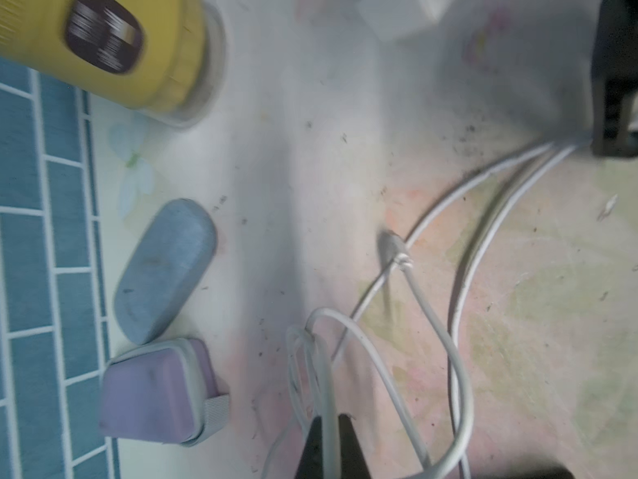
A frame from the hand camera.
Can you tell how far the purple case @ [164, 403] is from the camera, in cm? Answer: About 21.9 centimeters
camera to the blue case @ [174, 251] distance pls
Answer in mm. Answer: About 230 millimeters
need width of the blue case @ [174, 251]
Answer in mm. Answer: About 66 millimeters
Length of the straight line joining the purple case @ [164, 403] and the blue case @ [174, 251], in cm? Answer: About 11.4 centimeters
